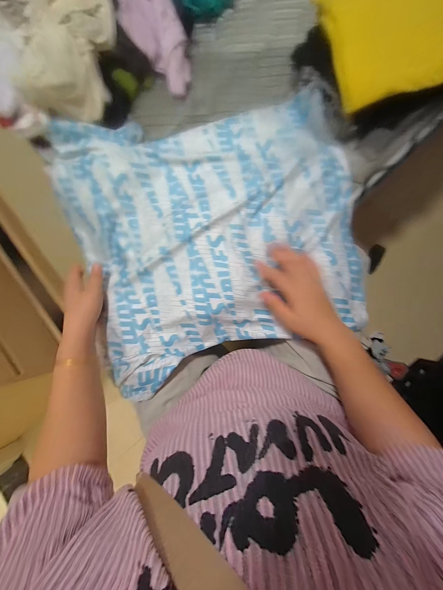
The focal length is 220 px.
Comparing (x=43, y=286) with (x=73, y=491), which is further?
(x=43, y=286)

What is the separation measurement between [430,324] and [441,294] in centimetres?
15.4

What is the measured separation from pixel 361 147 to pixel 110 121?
0.497 m

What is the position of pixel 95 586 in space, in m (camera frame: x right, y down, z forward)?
(-0.093, 0.214, 0.161)

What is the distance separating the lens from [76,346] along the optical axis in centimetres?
36.1

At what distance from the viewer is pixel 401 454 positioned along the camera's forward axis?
29.1cm

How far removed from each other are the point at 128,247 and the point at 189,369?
276mm

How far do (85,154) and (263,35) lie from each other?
46.6 centimetres

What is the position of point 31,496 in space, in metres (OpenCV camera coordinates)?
(-0.235, 0.250, 0.272)

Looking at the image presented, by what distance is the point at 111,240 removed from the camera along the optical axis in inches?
17.42

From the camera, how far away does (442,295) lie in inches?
39.89

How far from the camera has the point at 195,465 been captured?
23.7cm

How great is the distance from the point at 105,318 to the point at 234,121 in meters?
0.462

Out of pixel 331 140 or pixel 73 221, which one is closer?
pixel 331 140

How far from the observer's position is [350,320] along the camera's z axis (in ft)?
1.326

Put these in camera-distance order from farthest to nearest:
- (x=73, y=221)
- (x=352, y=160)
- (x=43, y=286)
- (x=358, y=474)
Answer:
(x=43, y=286)
(x=73, y=221)
(x=352, y=160)
(x=358, y=474)

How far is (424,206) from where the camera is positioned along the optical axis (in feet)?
3.526

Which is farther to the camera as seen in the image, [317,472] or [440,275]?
[440,275]

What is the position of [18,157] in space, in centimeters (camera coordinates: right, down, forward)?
(-114.4, -77.8, 123.7)

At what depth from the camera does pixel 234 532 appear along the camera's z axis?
0.168 metres

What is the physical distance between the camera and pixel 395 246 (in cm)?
121.3

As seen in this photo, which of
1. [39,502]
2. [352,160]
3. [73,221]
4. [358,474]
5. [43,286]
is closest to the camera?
[358,474]

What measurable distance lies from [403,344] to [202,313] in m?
1.332
